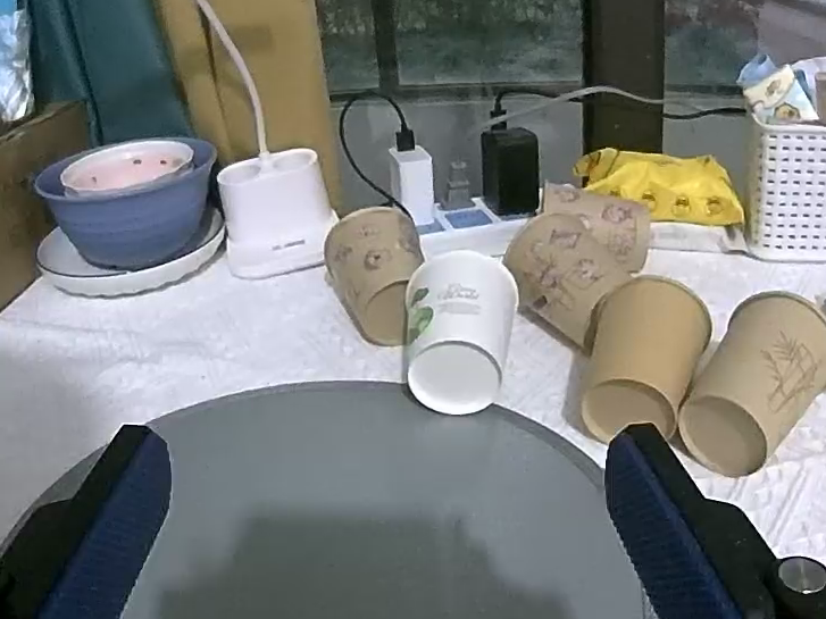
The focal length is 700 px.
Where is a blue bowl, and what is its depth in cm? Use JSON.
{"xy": [131, 200], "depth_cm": 52.6}
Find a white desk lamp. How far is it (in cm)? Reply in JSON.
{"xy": [261, 183], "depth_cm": 59.4}
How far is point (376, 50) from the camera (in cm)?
70.8
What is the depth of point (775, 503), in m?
0.29
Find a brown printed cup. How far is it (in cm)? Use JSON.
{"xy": [372, 274], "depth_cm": 45.6}
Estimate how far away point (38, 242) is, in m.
0.59
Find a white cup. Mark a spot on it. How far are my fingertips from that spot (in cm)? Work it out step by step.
Where the fingertips would meet: pixel (393, 437), depth ≈ 12.9 cm
White cup: pixel (457, 331), depth ≈ 37.3 cm
Ahead = object depth − fingertip depth = 37.3 − 12.9 = 24.4 cm
Right of the fingertips ≈ 3.6 cm
Down from the fingertips ≈ 1.0 cm
Straight-line distance = √(ahead² + right² + down²) = √(24.4² + 3.6² + 1.0²) = 24.7 cm
